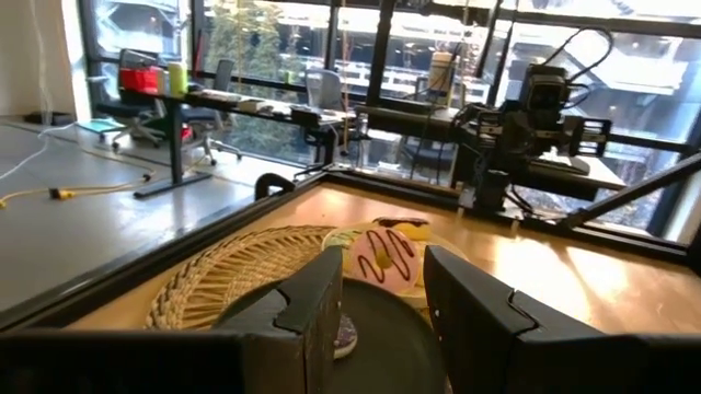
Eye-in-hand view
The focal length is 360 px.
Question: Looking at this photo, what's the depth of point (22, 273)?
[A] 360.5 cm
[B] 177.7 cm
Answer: B

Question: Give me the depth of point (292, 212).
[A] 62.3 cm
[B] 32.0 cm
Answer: A

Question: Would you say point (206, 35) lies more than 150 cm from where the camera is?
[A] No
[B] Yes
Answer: B

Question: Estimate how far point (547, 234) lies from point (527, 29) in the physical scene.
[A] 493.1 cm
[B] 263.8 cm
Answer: B

